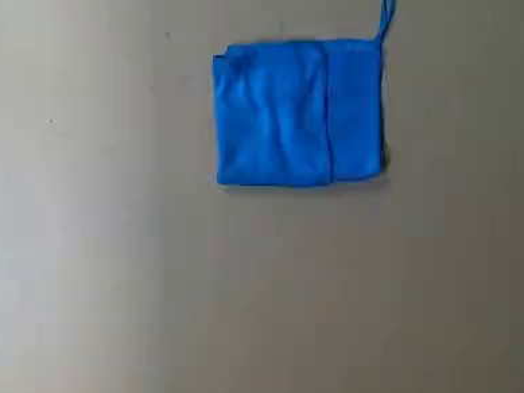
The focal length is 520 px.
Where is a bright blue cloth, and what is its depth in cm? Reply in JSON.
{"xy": [298, 102], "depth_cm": 53.6}
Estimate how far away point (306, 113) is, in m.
0.54
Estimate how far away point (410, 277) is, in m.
0.57
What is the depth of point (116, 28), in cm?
54.4
